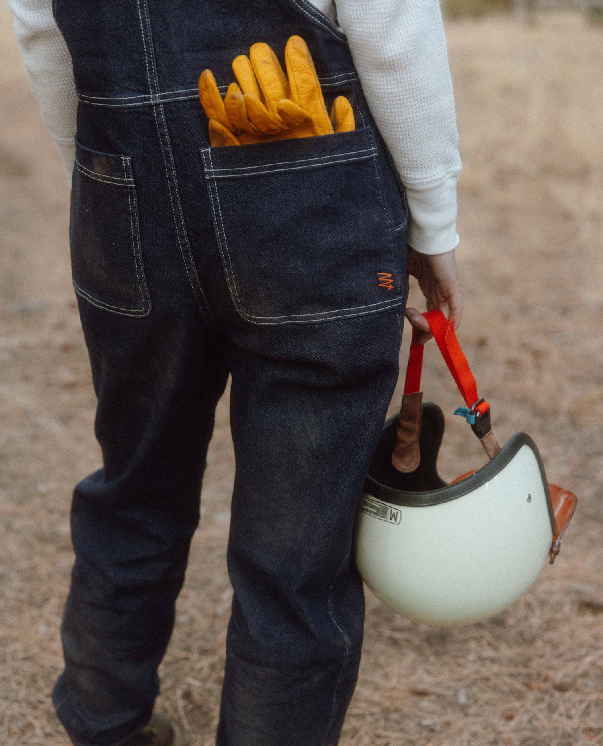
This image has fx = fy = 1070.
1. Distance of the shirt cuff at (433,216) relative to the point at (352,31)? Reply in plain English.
Roughly 0.8 feet in a straight line.
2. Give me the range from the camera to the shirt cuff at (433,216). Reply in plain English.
I'd say 4.1 feet.
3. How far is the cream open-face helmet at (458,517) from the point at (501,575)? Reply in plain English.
Estimated: 0.3 feet.
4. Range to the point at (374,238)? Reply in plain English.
That's 3.9 feet.
